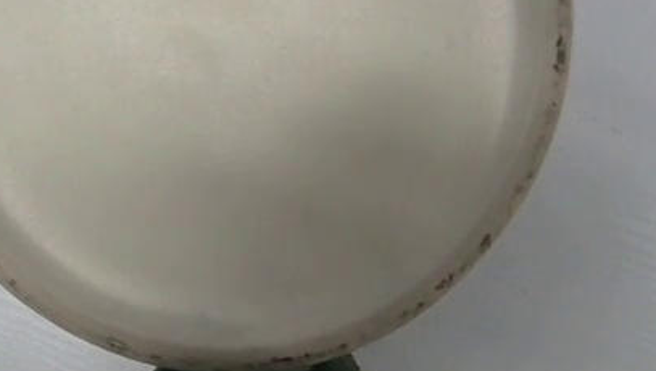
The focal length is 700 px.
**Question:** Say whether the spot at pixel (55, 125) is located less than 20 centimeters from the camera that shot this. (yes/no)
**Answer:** yes

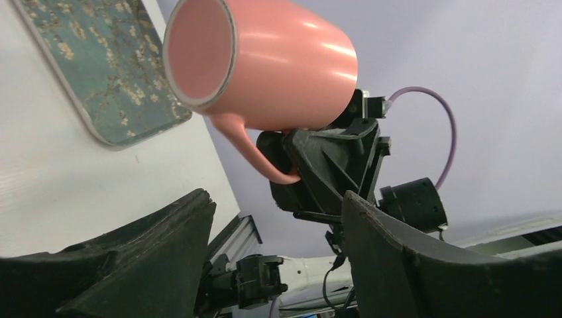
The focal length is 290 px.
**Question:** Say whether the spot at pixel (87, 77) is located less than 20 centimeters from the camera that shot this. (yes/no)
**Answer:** no

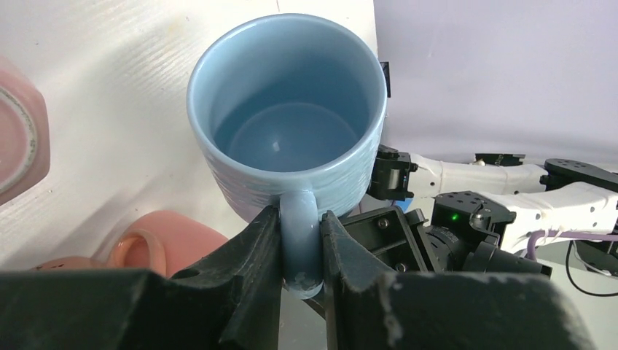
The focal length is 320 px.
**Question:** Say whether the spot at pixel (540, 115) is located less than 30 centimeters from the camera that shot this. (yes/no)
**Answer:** no

